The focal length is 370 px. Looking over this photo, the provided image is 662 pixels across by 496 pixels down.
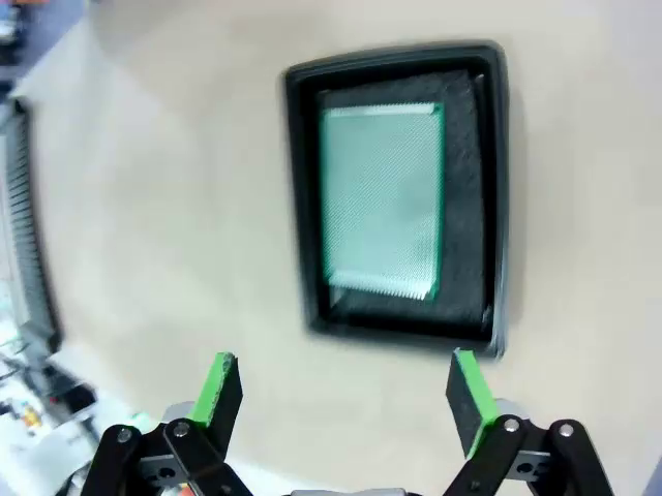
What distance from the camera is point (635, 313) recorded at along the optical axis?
0.18 metres

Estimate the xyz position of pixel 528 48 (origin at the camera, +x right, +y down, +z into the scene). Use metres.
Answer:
(0.120, -0.127, 0.182)

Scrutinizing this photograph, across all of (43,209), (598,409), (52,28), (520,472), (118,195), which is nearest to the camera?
(520,472)

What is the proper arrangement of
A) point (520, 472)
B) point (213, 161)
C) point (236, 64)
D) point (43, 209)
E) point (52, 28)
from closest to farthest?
point (520, 472), point (236, 64), point (213, 161), point (43, 209), point (52, 28)

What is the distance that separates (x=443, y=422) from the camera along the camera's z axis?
266 millimetres

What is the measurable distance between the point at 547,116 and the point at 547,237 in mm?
75

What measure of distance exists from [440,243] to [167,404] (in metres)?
0.41

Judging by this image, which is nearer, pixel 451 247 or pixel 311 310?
pixel 451 247

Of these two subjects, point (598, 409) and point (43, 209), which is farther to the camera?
point (43, 209)

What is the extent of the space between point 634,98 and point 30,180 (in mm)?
789

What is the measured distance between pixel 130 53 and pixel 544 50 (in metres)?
0.40

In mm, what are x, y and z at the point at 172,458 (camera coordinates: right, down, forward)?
(-43, 55, 84)

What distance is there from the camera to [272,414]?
0.35 meters

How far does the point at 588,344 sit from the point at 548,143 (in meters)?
0.13

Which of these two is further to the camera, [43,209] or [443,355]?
[43,209]

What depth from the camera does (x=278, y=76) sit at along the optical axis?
0.853ft

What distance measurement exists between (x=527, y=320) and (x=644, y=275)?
0.287 ft

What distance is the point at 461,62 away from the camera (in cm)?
18.6

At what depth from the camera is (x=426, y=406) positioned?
0.27 m

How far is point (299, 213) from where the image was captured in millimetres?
249

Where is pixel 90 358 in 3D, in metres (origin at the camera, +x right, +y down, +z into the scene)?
(-0.414, 0.176, 0.529)

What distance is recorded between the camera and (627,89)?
6.25 inches

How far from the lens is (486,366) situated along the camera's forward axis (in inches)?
9.51
